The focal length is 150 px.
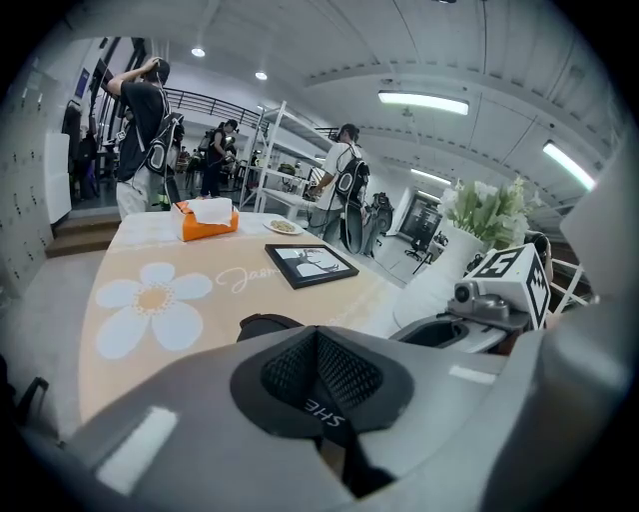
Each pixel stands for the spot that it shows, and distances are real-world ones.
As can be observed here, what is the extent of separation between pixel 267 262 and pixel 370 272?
0.297 m

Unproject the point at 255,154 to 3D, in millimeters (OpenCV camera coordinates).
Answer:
(-970, -1600, 2112)

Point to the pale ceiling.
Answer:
[329,41]

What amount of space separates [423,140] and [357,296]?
13.419ft

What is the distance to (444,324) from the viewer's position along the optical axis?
120 millimetres

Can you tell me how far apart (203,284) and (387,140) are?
469.6 centimetres

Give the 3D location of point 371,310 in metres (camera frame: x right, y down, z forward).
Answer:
(0.113, 0.114, 0.276)

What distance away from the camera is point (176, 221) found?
26.7 cm

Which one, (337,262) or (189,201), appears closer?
(189,201)

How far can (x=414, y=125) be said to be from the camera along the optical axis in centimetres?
213.7

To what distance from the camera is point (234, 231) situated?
0.393 metres

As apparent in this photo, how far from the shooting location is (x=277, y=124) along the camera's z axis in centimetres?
162.6

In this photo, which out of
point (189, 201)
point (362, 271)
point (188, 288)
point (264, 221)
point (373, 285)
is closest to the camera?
point (188, 288)

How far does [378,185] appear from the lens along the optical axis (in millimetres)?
4790

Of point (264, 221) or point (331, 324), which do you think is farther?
point (264, 221)

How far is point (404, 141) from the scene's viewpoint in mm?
2861

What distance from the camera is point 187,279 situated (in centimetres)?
19.6

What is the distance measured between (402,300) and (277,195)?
5.962ft
